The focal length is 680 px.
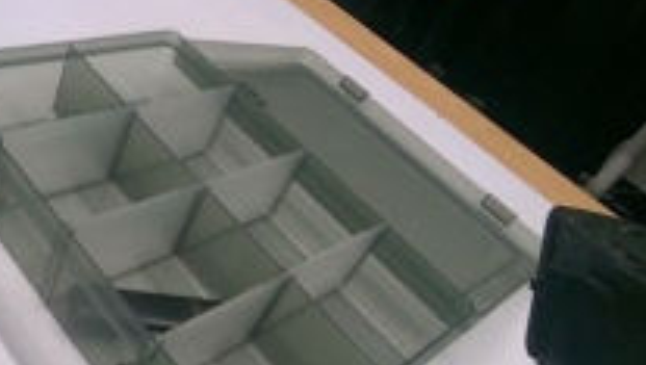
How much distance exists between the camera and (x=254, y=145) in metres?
0.33

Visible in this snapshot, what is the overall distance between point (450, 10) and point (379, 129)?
157.3 cm

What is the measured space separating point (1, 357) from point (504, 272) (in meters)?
0.26

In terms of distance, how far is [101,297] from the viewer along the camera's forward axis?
0.20 metres

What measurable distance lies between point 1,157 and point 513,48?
6.470ft

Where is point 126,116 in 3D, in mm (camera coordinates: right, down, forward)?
(-82, -27, 272)

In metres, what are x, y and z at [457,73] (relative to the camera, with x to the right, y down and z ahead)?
(0.387, -0.329, 2.168)

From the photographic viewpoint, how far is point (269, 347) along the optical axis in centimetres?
25.7

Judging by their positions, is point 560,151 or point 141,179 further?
point 560,151

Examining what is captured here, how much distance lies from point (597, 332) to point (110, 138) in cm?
22.6

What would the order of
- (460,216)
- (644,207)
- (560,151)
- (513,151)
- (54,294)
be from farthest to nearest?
(560,151)
(644,207)
(513,151)
(460,216)
(54,294)

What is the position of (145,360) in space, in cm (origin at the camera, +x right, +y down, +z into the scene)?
(-5.2, 5.2, 19.3)

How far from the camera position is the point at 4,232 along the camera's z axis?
237 mm

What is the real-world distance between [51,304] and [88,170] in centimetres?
7.1

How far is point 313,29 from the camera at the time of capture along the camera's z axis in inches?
20.81

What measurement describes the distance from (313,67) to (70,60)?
0.20 metres

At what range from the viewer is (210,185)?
0.26 metres

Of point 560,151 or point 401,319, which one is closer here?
point 401,319

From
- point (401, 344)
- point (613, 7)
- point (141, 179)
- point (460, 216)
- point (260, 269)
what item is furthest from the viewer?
point (613, 7)

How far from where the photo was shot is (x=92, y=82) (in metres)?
0.28

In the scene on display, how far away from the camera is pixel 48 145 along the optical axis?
24.9cm

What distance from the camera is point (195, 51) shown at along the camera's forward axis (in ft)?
1.10

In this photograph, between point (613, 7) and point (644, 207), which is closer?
point (644, 207)
